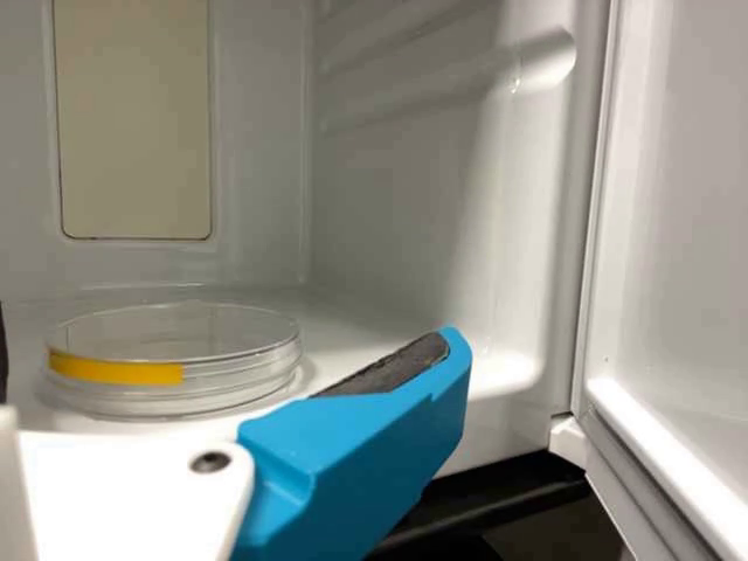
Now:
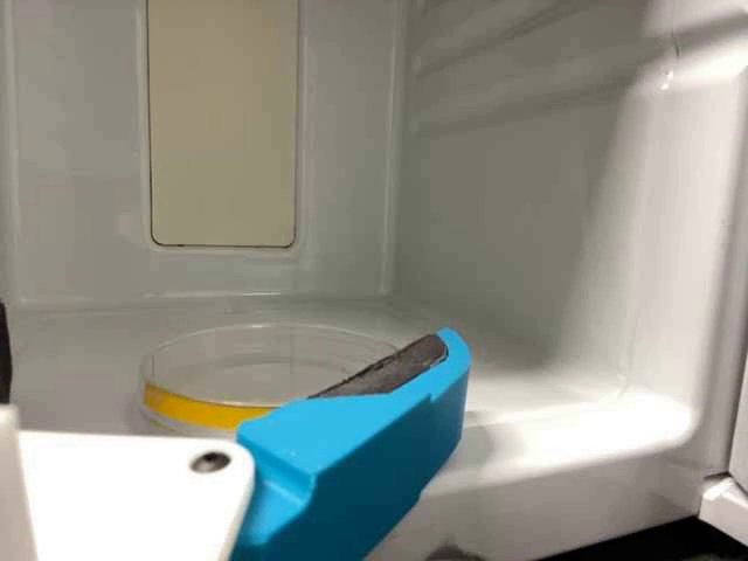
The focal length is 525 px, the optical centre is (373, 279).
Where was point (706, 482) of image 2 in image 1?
[553, 420]
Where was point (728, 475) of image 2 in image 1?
[571, 413]
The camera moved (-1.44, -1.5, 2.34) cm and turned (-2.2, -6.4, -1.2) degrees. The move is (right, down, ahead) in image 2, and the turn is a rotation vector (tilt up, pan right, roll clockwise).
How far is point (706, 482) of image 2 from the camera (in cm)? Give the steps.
Same point in image 1: (553, 420)
Lens distortion: small
Without the rotation = (553, 420) rotated by (2.2, 6.4, 1.2) degrees = (616, 409)
Parallax in x = 616 - 706 = -90 px
Pixels from centre = 616 - 373 = 243 px
Depth = (focal length × move right - pixels from centre × move ahead) / parallax = (525 × (-1.44) - 243 × 2.34) / (-90) = (-756 - 568.62) / (-90) = -1324.62 / (-90) = 14.7 cm
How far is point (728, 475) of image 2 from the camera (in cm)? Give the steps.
Same point in image 1: (571, 413)
Lens distortion: small
Without the rotation = (571, 413) rotated by (2.2, 6.4, 1.2) degrees = (636, 403)
Parallax in x = 636 - 728 = -92 px
Pixels from centre = 636 - 373 = 263 px
Depth = (focal length × move right - pixels from centre × move ahead) / parallax = (525 × (-1.44) - 263 × 2.34) / (-92) = (-756 - 615.42) / (-92) = -1371.42 / (-92) = 14.9 cm
